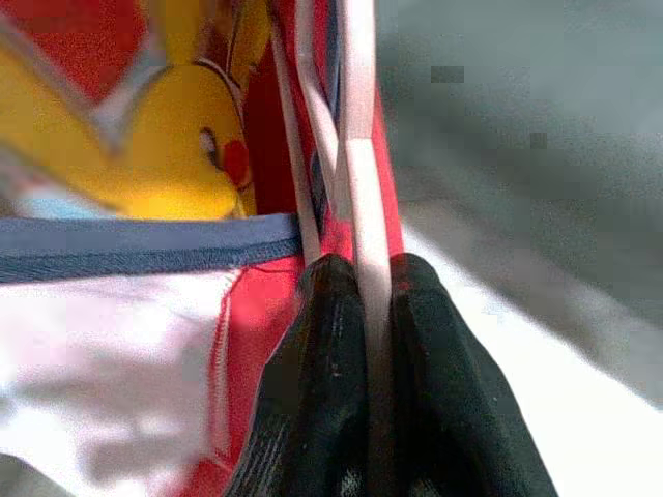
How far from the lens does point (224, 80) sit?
0.174 metres

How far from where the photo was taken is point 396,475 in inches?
2.54

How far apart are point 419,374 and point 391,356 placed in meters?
0.010

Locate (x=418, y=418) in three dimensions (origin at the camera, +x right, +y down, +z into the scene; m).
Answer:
(0.012, 0.025, 0.060)

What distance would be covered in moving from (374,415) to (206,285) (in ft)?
0.233

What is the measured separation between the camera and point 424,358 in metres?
0.063

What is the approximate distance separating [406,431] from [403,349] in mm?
12

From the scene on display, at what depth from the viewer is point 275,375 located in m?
0.063

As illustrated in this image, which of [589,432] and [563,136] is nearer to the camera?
[563,136]

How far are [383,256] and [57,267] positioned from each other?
8.1cm

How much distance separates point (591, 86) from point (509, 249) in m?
0.441

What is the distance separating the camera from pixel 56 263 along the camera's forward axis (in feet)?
0.331

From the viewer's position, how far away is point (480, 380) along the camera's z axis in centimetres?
6.1

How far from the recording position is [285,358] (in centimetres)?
6.4

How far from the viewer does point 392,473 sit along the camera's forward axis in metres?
0.065

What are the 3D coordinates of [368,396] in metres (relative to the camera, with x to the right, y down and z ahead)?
(0.005, 0.023, 0.063)

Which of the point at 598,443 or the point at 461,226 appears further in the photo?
the point at 461,226

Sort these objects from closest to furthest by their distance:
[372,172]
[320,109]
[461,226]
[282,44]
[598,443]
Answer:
[372,172] → [320,109] → [282,44] → [598,443] → [461,226]

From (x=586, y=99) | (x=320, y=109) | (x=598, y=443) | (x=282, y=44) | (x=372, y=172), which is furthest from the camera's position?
(x=598, y=443)

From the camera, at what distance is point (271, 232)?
0.423 ft

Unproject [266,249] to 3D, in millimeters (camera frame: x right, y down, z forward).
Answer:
(-20, 1, 127)

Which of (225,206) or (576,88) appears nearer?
(225,206)
